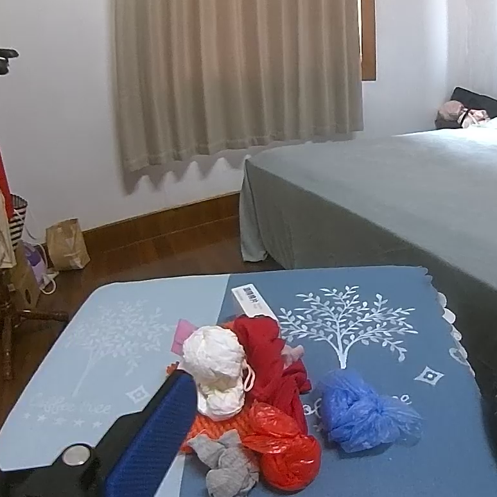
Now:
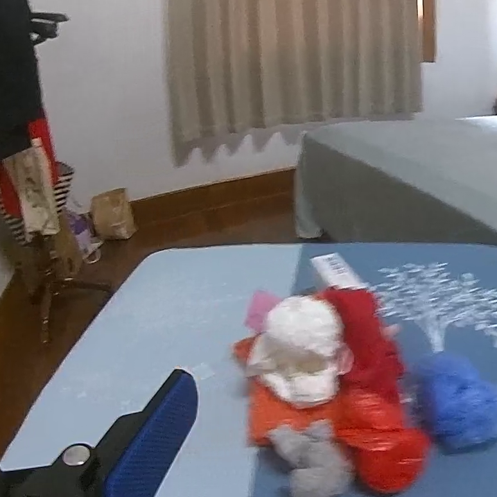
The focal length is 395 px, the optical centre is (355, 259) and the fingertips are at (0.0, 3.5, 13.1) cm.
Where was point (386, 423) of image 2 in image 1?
[281, 431]
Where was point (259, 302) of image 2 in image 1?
[181, 331]
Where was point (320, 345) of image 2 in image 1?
[225, 367]
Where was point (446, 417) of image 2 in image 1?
[338, 426]
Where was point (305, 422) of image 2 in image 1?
[219, 432]
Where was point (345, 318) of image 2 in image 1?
[248, 343]
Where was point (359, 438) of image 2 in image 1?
[258, 443]
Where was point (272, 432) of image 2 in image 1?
[192, 441]
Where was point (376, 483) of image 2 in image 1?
[276, 482]
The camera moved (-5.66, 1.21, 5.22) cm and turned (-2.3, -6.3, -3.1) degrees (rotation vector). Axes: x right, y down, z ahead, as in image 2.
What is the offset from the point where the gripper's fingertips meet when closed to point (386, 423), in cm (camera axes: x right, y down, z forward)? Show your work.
Same point in image 1: (281, 431)
Lens distortion: too large to triangulate
Estimated depth ≈ 25.6 cm
Right of the camera ≈ 2.2 cm
Down from the camera ≈ 11.3 cm
From the fingertips = (right, down, depth) - fingertips = (2.2, 11.3, 25.6) - (0.0, 3.5, 13.1) = (2.2, 7.8, 12.5) cm
Would closing now pinch that exact spot? no
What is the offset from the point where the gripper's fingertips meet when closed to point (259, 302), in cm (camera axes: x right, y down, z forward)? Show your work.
Same point in image 1: (181, 331)
Lens distortion: too large to triangulate
Estimated depth ≈ 36.9 cm
Right of the camera ≈ -9.1 cm
Down from the camera ≈ 4.1 cm
From the fingertips = (right, down, depth) - fingertips = (-9.1, 4.1, 36.9) - (0.0, 3.5, 13.1) = (-9.1, 0.6, 23.8) cm
Would closing now pinch that exact spot? no
